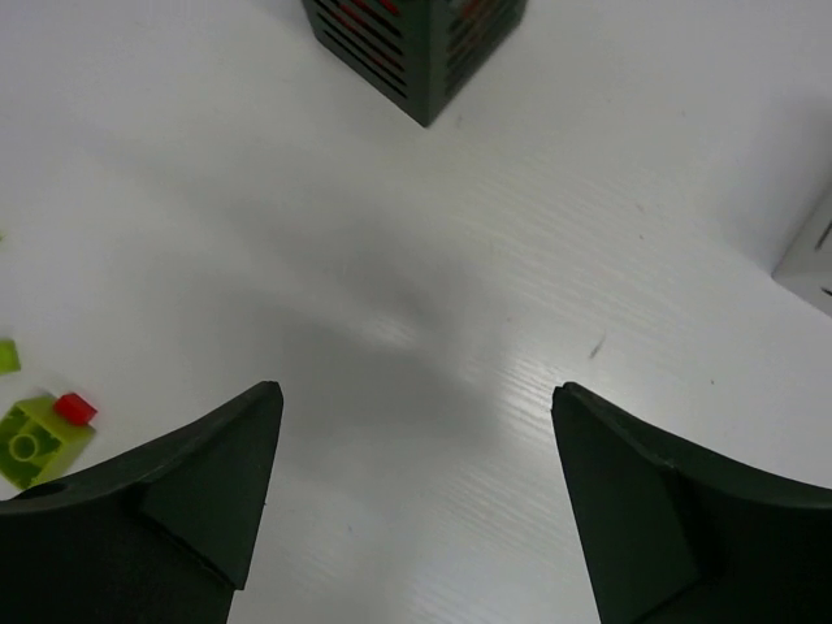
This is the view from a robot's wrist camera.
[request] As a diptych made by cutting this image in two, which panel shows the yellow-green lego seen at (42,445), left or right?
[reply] Left
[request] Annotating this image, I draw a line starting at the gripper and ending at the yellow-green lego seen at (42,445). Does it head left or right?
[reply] Left
